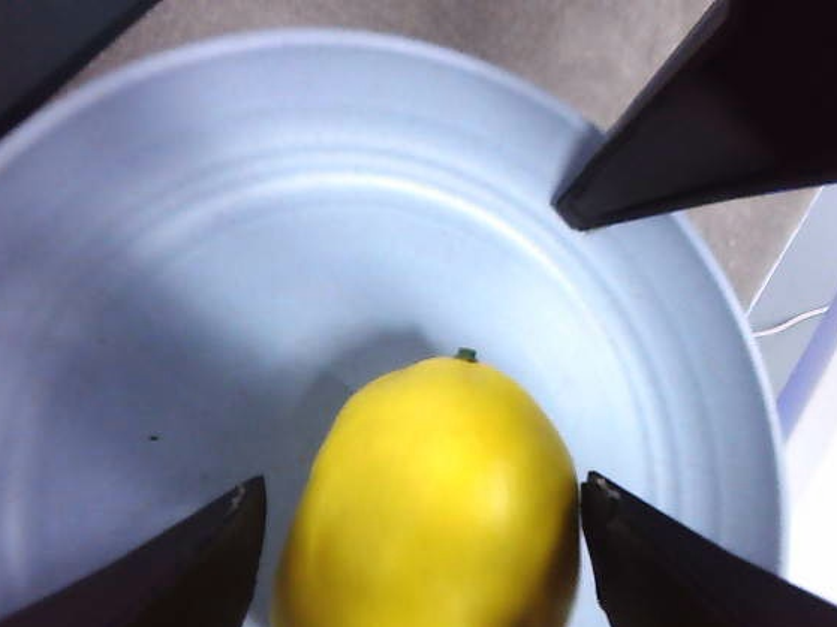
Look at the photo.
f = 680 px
Prompt: Give the distance from the end effector fingertips to the lemon @ (430, 540). I need it in m. Round it. Return JSON.
Response: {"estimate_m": 0.02}

